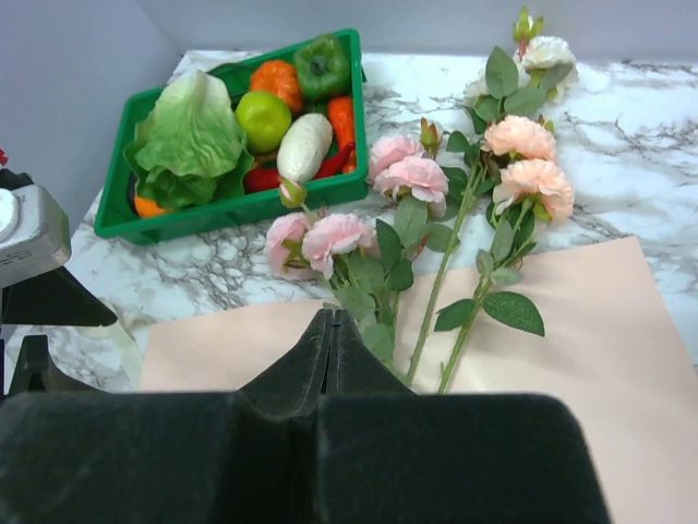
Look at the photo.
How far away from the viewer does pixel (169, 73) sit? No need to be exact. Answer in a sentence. From where the picture was taken, pixel (169, 73) is about 786 mm away.
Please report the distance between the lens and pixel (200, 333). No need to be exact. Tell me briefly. Looking through the camera, pixel (200, 333) is about 515 mm away.
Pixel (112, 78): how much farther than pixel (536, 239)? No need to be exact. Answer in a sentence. Along the optical axis, pixel (112, 78) is offset behind pixel (536, 239) by 294 mm.
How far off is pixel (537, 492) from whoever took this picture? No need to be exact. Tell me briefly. Pixel (537, 492) sits 29 mm from the camera.
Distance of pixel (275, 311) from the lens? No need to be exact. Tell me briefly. Pixel (275, 311) sits 496 mm from the camera.
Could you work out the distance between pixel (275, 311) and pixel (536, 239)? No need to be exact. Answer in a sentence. The direct distance between pixel (275, 311) and pixel (536, 239) works out to 289 mm.
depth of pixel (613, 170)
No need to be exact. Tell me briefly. The distance from the camera to pixel (613, 170) is 445 mm.
